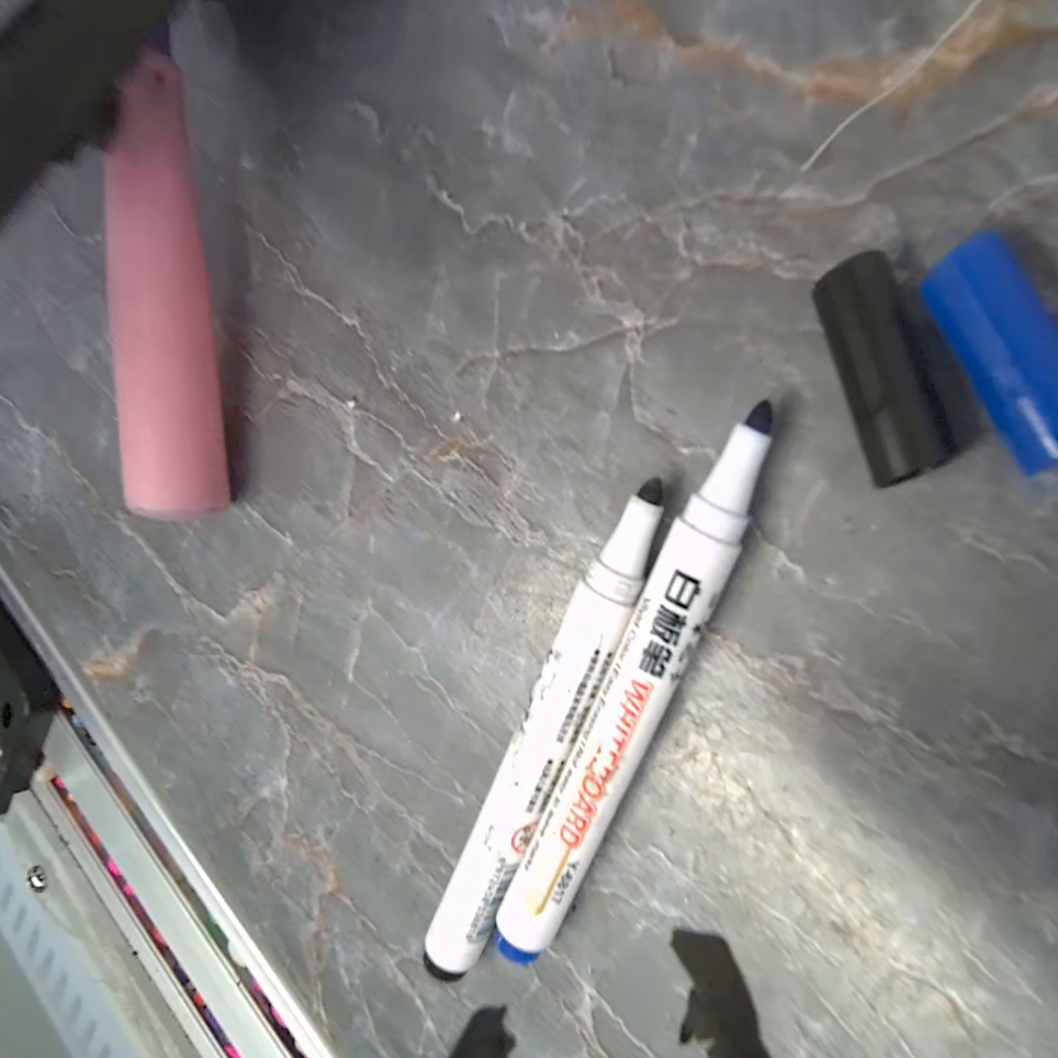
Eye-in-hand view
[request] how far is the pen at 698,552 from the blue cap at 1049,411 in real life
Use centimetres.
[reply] They're about 5.7 cm apart.
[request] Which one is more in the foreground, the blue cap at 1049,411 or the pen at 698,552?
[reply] It looks like the blue cap is nearer.
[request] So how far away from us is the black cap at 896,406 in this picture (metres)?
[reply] Roughly 0.118 m.
